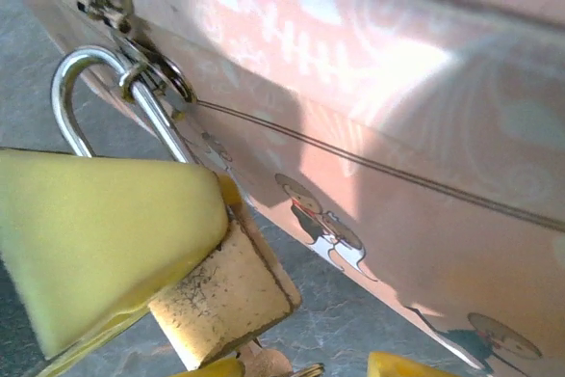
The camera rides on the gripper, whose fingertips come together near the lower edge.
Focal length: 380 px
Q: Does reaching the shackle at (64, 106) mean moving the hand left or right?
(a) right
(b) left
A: b
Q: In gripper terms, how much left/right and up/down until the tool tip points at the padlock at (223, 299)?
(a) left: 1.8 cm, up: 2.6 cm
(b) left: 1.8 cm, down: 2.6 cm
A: a
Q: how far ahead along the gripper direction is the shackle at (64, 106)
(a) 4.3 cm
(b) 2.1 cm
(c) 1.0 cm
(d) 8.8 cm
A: b
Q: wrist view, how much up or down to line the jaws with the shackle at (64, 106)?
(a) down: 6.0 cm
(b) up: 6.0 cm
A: b
